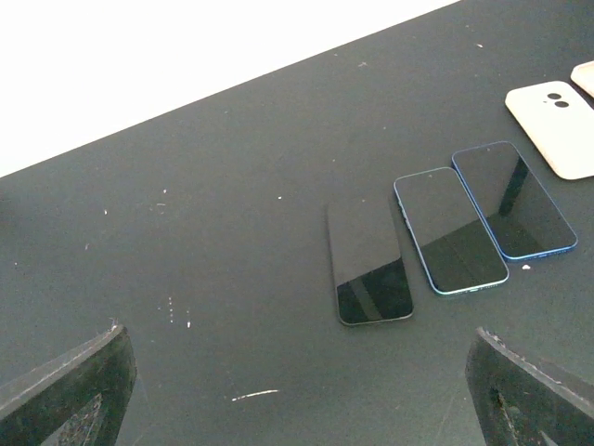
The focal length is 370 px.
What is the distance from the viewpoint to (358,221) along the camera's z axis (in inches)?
15.64

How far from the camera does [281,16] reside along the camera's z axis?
552mm

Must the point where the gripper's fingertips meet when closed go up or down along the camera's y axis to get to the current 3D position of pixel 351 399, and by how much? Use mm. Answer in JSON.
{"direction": "down", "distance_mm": 111}

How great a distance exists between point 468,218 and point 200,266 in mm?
289

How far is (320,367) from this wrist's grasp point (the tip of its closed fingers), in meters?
0.243

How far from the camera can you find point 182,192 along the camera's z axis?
18.94 inches

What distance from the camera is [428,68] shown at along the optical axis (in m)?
0.538

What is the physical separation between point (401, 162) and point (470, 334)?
214 mm

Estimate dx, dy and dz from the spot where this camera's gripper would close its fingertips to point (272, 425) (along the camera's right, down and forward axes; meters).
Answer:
(-0.022, 0.133, 0.205)

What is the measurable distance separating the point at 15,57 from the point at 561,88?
27.82 inches

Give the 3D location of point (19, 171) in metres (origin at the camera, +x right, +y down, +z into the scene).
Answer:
(-0.450, -0.087, 0.581)

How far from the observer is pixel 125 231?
46.0 centimetres

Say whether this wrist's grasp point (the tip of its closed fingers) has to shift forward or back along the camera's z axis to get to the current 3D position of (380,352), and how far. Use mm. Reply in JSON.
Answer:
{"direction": "forward", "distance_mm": 222}

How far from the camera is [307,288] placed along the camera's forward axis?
0.367m

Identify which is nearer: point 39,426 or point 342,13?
point 39,426

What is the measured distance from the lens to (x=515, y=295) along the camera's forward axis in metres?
0.323

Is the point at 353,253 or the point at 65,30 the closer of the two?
the point at 353,253

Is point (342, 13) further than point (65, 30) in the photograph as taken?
Yes

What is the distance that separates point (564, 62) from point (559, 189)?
231 millimetres

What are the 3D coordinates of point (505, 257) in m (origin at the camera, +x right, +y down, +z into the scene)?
(0.196, 0.030, 0.341)

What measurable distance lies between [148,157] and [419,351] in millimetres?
449

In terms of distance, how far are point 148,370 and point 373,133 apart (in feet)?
1.242

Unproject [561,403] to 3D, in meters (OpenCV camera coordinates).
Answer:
(0.045, 0.031, 0.062)

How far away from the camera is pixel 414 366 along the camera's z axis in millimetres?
306

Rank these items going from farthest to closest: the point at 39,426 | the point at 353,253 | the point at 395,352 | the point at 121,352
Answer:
1. the point at 353,253
2. the point at 395,352
3. the point at 121,352
4. the point at 39,426

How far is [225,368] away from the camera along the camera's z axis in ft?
1.100

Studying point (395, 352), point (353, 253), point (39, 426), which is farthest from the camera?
point (353, 253)
